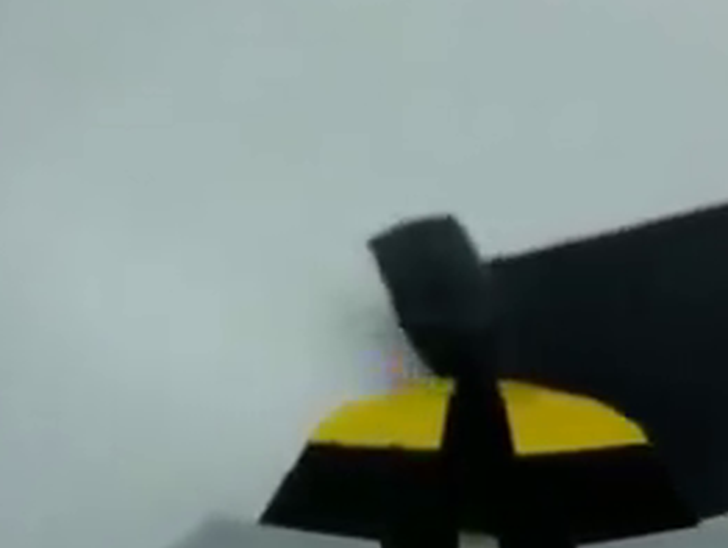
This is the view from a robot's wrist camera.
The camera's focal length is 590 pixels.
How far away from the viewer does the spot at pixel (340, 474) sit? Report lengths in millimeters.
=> 87 millimeters
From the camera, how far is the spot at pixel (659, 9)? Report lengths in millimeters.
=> 263 millimeters
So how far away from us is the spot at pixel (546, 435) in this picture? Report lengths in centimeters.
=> 9.7 centimeters
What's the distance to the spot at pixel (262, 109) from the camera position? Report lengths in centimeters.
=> 25.9 centimeters
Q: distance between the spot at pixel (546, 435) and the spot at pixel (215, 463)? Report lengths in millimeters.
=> 108 millimeters
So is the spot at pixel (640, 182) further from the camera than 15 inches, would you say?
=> No
